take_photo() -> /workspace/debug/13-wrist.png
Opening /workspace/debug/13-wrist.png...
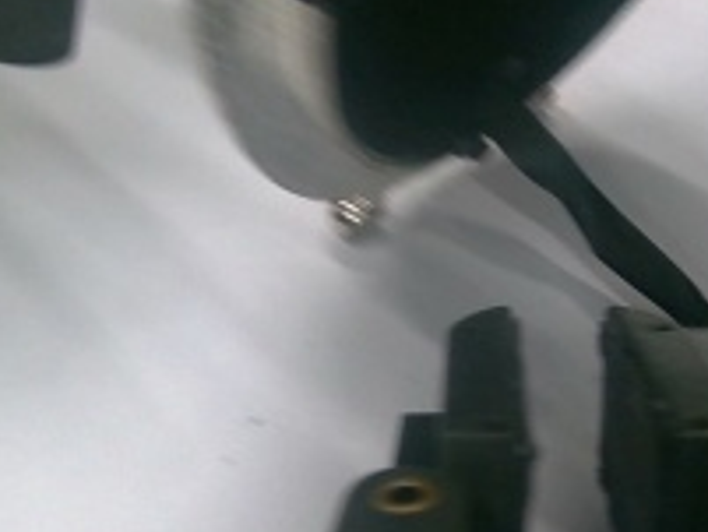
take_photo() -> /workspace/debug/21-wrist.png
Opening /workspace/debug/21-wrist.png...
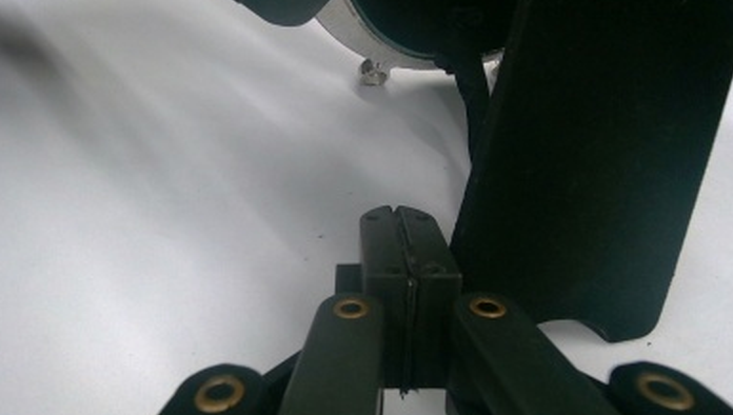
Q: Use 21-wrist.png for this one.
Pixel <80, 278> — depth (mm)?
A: roughly 117 millimeters
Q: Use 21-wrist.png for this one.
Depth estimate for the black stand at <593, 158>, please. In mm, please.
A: roughly 103 millimeters
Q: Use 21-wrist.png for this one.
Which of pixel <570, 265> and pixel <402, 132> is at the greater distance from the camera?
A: pixel <402, 132>
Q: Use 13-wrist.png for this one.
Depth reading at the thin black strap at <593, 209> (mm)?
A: roughly 169 millimeters
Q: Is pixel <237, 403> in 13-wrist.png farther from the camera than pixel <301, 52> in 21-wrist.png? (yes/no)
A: no
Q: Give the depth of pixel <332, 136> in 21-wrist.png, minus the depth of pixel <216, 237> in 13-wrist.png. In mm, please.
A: -26 millimeters
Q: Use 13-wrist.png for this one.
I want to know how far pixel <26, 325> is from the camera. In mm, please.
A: roughly 170 millimeters
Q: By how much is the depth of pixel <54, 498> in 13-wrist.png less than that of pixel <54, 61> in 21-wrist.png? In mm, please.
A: 22 millimeters
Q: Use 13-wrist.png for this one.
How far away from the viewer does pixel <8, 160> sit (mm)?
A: roughly 206 millimeters
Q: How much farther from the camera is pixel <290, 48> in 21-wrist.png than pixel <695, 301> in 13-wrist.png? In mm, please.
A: 29 millimeters
